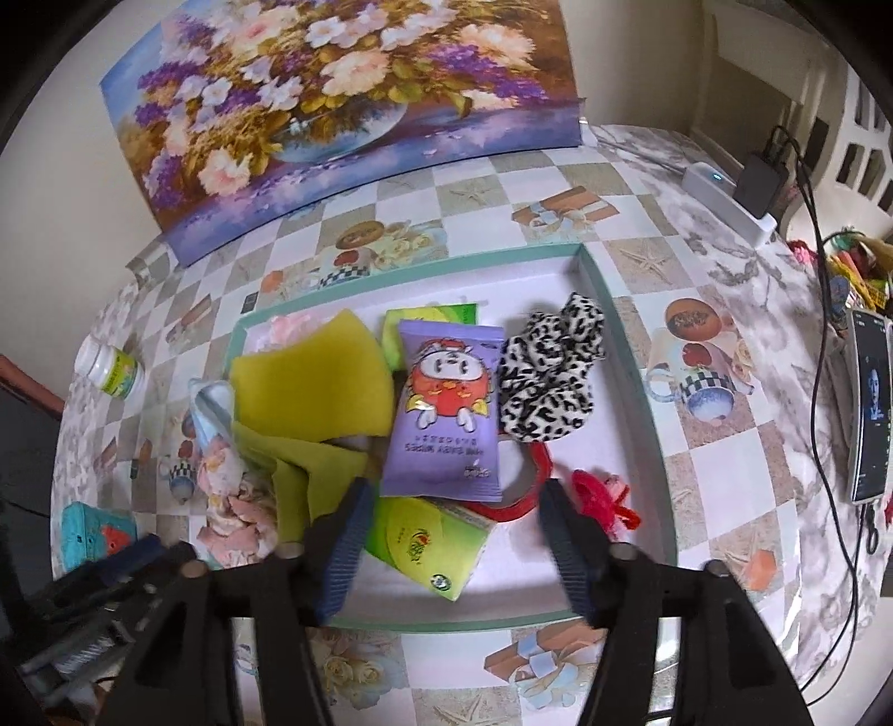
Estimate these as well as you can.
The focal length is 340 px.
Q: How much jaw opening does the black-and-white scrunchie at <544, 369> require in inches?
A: roughly 2.1 inches
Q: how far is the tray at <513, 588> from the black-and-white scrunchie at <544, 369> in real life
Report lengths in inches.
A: roughly 5.0 inches
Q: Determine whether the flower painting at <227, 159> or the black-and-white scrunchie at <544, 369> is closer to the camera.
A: the black-and-white scrunchie
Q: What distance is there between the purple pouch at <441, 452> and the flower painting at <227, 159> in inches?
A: roughly 17.3 inches
